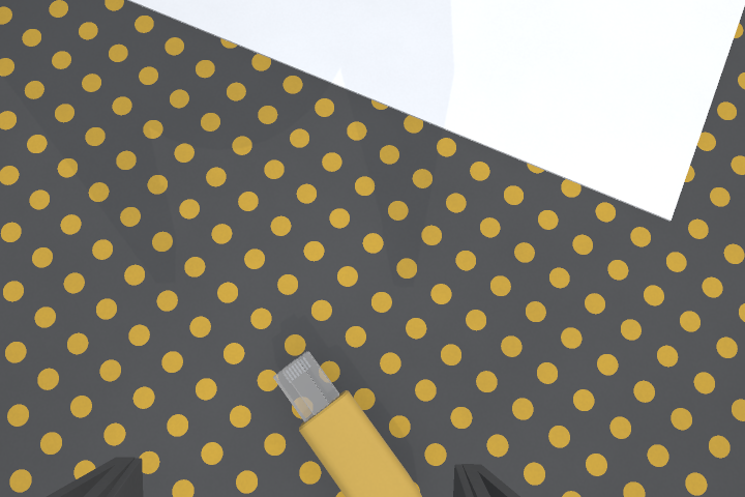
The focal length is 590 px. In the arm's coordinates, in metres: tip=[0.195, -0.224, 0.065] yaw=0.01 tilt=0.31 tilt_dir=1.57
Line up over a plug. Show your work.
Plug: at (343, 434)
Going straight down, the gripper lands at: (312, 446)
Offset right in the image ≈ 0.009 m
Offset up in the image ≈ 0.006 m
Image right, in the arm's axes = (cos(yaw), sin(yaw)) = (cos(0.01), sin(0.01)) = (1.000, 0.010)
Image up, in the arm's axes = (-sin(yaw), cos(yaw)) = (-0.010, 1.000)
Move = offset right × image right + offset up × image up = 0.009 × (1.000, 0.010) + 0.006 × (-0.010, 1.000) = (0.009, 0.006) m
New position = tip + move = (0.195, -0.224) + (0.009, 0.006) = (0.204, -0.218) m
Length of the move = √(0.009² + 0.006²) = 0.011 m
Lined up to begin with (within 0.02 m)? 0.011 < 0.02, so yes
